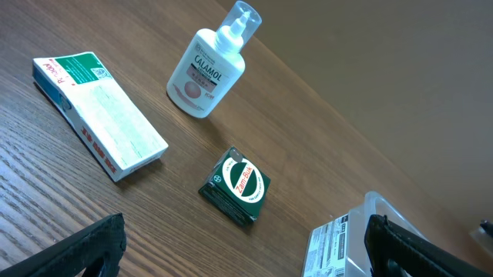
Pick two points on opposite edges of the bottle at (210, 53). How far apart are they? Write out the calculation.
Real span ~ 6.1 cm
Edges: (191, 41), (241, 74)
Span in the image = sqrt((241 - 191)**2 + (74 - 41)**2) = 60 px
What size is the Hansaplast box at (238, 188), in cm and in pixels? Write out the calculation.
Real span ~ 6.4 cm
Edges: (213, 167), (261, 206)
Span in the image = sqrt((261 - 213)**2 + (206 - 167)**2) = 62 px
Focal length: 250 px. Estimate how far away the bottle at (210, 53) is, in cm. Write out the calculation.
Depth = focal length * real span / span in the image = 250 * 6.1 / 60 = 25.4 cm
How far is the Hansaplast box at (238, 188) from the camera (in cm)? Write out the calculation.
Depth = focal length * real span / span in the image = 250 * 6.4 / 62 = 25.8 cm
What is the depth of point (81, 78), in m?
0.213
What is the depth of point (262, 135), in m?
0.378
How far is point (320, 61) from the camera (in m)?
0.574
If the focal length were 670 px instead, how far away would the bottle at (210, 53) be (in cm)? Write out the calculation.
Depth = focal length * real span / span in the image = 670 * 6.1 / 60 = 68.1 cm
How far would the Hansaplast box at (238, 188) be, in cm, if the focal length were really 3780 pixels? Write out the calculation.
Depth = focal length * real span / span in the image = 3780 * 6.4 / 62 = 390.2 cm
